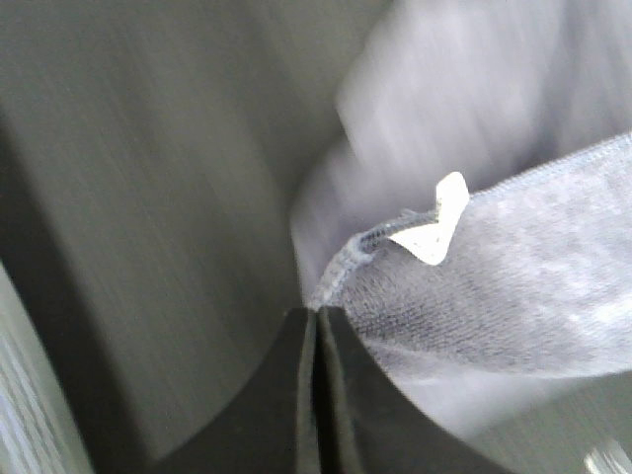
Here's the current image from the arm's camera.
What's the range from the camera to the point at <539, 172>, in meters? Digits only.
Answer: 0.296
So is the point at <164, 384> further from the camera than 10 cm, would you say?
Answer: Yes
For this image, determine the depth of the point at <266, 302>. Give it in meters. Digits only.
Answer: 0.313
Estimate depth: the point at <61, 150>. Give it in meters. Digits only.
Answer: 0.326
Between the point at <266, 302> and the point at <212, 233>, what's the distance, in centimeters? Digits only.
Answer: 5.7
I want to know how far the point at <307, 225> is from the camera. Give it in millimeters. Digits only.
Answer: 319
